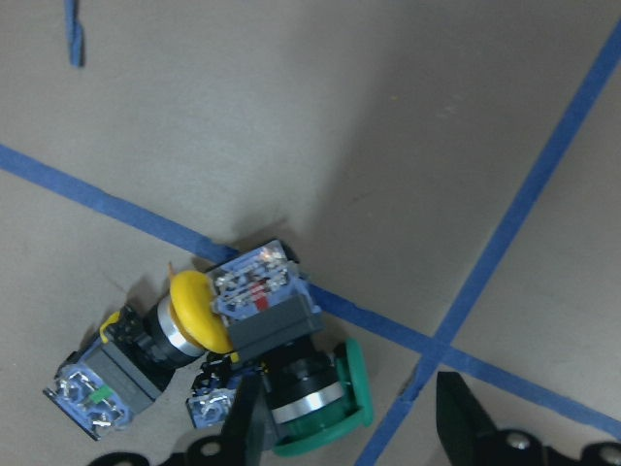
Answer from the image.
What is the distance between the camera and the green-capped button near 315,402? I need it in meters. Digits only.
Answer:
0.170
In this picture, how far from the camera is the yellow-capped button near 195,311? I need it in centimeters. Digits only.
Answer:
17.6
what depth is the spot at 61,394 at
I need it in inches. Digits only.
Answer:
7.3
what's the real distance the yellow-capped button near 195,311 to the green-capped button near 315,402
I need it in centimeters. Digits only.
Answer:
5.8
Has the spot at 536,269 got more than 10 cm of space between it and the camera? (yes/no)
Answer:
yes
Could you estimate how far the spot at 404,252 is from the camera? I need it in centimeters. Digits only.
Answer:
21.4
